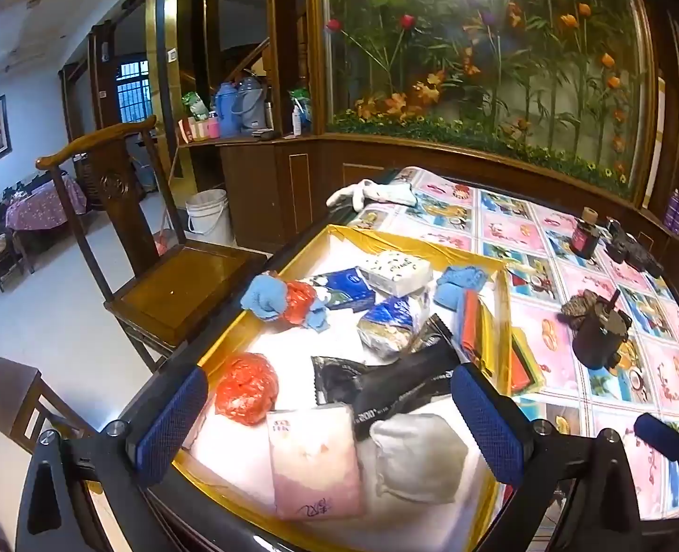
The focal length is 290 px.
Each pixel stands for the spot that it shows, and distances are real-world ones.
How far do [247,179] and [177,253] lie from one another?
788mm

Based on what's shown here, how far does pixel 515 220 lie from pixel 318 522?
59.5 centimetres

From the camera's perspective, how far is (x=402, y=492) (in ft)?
0.464

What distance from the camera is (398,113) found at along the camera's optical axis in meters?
1.227

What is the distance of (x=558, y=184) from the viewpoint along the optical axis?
3.309 ft

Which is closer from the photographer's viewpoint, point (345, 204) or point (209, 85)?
point (345, 204)

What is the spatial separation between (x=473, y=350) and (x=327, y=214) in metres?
0.369

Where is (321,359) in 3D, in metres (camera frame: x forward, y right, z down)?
(0.202, -0.012, 0.060)

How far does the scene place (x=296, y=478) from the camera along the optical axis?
137 millimetres

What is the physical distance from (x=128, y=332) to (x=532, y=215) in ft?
3.778

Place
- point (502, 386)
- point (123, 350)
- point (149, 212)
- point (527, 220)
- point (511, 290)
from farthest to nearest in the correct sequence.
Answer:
point (149, 212), point (123, 350), point (527, 220), point (511, 290), point (502, 386)

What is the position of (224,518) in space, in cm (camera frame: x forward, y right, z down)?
(12.4, -7.2, 15.4)

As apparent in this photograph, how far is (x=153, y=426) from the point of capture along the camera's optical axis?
2.40 inches

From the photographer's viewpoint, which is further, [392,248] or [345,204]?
[345,204]

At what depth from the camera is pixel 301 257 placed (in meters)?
0.314

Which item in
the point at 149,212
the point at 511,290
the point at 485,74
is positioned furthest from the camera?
the point at 149,212

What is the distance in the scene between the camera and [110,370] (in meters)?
0.979

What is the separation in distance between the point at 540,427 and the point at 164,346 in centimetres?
71.8

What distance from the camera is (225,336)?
8.64 inches

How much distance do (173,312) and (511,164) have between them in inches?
55.37

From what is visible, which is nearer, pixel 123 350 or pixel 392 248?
pixel 392 248

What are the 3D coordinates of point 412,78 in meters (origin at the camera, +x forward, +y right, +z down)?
(1.107, 0.350, -0.931)

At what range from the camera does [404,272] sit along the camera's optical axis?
0.923ft
